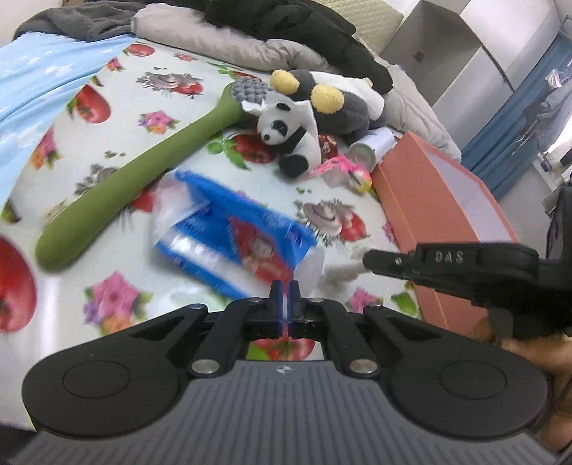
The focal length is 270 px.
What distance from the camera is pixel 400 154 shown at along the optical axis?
0.426 metres

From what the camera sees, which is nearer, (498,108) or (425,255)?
(425,255)

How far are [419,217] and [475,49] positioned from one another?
6.601 ft

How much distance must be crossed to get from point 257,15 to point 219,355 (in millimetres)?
765

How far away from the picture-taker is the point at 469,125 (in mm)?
1872

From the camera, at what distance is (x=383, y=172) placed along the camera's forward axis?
0.460 meters

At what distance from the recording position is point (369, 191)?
45.9 cm

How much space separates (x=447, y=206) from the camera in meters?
0.321

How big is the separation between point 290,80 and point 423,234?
1.128 feet

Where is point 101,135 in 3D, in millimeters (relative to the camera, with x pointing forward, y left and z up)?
(260, 226, 111)

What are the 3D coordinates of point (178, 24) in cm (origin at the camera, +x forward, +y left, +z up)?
(48.9, 26.6, 50.3)

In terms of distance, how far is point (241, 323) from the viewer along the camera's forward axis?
83 millimetres

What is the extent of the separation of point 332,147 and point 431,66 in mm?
2083

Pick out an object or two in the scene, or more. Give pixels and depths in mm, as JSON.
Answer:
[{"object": "long green plush", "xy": [143, 175], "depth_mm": 238}, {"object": "grey penguin plush", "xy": [336, 103], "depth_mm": 401}, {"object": "panda plush", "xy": [290, 140], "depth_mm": 351}, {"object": "orange box", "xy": [439, 200], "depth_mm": 334}, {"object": "blue tissue pack", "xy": [232, 239], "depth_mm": 215}]

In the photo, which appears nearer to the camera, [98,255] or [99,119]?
[98,255]

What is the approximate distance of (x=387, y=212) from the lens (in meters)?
0.432

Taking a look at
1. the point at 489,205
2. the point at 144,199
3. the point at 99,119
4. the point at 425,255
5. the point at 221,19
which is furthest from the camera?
the point at 221,19

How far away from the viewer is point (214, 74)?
468 mm
